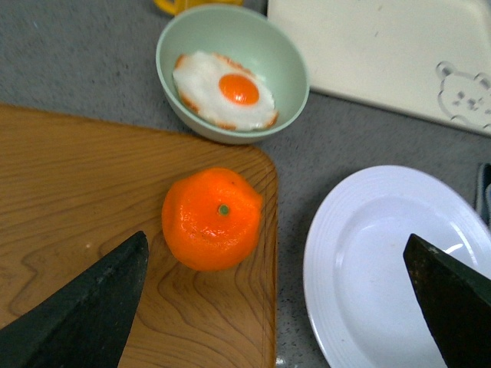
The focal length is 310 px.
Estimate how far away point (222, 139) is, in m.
0.253
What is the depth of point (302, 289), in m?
0.272
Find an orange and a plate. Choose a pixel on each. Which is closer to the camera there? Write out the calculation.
Orange: pixel (212, 219), depth ≈ 19.7 cm
Plate: pixel (361, 261), depth ≈ 28.9 cm
Depths: 19.7 < 28.9
Closer to the camera: orange
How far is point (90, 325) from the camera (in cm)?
7.0
